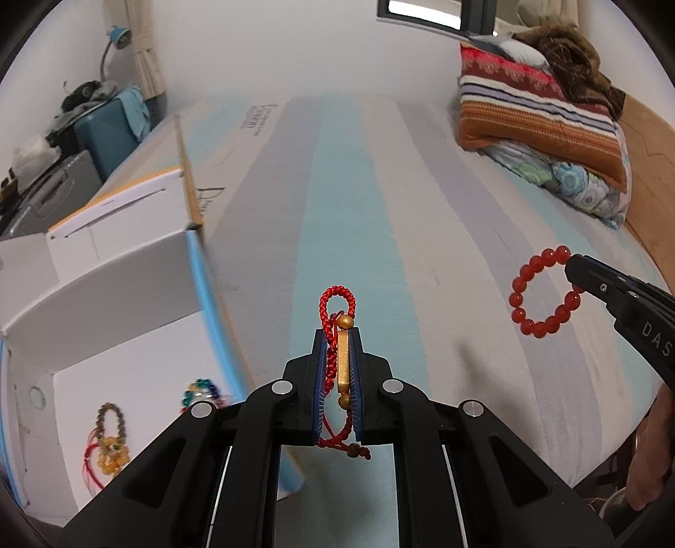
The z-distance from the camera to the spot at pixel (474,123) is 64.1 centimeters.
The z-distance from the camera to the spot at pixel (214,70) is 76.1 centimeters.
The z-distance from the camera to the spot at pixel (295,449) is 20.4 centimeters.
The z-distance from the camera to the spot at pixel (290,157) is 58.4 centimeters.
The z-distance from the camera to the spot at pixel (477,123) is 63.3 centimeters.
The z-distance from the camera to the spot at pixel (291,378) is 8.6 centimeters.
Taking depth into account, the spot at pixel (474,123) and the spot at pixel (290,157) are 59.5 centimeters apart.
